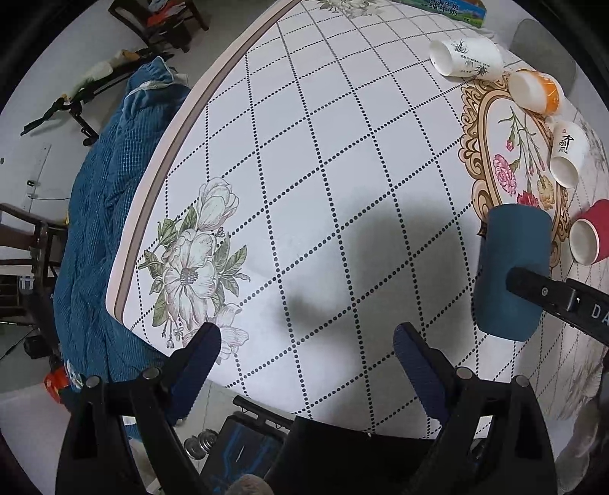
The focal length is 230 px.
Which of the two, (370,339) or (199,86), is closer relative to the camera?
(370,339)

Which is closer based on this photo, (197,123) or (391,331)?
(391,331)

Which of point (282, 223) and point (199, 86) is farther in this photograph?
point (199, 86)

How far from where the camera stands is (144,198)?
0.225 metres

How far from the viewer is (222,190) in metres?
0.213

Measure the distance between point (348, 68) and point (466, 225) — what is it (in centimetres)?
22.4

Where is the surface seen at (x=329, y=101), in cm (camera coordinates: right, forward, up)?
(2.5, 20.7, 16.7)

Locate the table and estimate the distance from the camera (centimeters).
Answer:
(126, 266), 22.2 centimeters

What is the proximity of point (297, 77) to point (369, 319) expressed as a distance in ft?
0.903

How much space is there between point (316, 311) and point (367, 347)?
0.180 ft

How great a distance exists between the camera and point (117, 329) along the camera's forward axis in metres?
0.581

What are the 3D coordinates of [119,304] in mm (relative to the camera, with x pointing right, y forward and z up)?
(-233, 219, -57)

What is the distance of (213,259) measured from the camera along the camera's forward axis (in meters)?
0.207

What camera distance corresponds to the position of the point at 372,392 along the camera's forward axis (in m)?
0.181

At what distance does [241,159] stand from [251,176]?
0.96 inches

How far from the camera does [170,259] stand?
0.215m

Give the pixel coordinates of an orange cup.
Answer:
[537, 91]

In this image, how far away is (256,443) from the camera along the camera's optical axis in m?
0.771

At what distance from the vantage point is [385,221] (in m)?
0.192
